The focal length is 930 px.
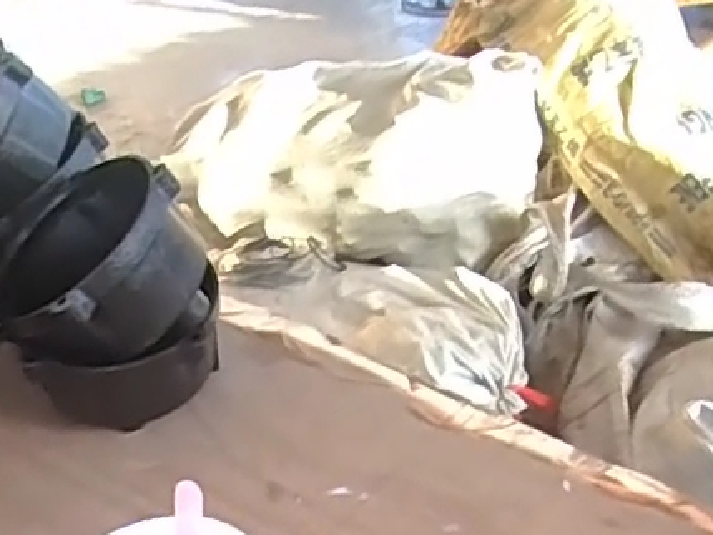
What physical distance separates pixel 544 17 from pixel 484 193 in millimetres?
404

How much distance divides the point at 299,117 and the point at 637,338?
0.729 m

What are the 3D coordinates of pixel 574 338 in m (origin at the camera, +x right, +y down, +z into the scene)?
(0.352, 0.114, 1.513)

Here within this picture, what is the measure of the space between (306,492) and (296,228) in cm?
122.8

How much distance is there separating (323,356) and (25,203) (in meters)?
0.222

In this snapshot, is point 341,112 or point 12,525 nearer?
point 12,525

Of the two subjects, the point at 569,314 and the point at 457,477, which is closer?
the point at 457,477

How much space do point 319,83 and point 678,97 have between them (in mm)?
669

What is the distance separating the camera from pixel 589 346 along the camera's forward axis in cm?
147.1

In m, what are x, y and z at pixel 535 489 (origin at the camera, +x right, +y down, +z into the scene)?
(0.098, 0.121, 0.512)

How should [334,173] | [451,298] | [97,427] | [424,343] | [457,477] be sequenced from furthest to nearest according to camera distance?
[334,173] > [451,298] > [424,343] > [97,427] > [457,477]

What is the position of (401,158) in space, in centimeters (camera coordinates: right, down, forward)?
(7.7, -18.7, 160.4)

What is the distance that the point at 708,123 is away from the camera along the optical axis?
65.36 inches

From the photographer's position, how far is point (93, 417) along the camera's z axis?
597 mm

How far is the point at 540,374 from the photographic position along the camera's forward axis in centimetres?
153.2

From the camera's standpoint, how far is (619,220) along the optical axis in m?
1.558

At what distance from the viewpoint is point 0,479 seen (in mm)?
567

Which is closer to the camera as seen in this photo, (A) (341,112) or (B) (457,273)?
(B) (457,273)

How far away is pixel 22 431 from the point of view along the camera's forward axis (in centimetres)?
61.0

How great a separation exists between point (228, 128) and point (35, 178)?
4.017ft

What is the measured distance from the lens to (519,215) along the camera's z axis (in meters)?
1.581

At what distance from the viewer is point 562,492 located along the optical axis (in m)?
0.508

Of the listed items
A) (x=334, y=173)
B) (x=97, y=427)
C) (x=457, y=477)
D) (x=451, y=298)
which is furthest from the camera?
(x=334, y=173)
